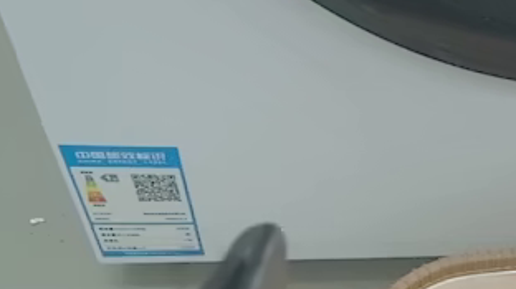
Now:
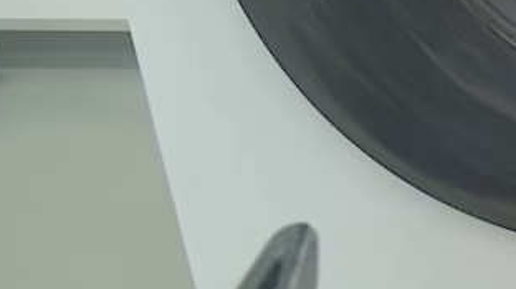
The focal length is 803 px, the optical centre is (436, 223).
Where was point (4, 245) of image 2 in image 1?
out of view
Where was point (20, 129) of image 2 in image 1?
out of view
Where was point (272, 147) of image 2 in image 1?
out of view
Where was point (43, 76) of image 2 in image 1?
out of view
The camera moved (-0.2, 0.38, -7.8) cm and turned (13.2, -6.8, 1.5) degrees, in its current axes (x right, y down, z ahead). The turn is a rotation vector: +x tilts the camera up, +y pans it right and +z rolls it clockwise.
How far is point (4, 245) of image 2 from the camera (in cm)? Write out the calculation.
Match in image 1: out of view, so can't triangulate
Depth by eye ~ 85.2 cm
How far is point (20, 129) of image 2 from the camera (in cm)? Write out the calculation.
Match in image 1: out of view, so can't triangulate
Depth by eye ~ 106.1 cm
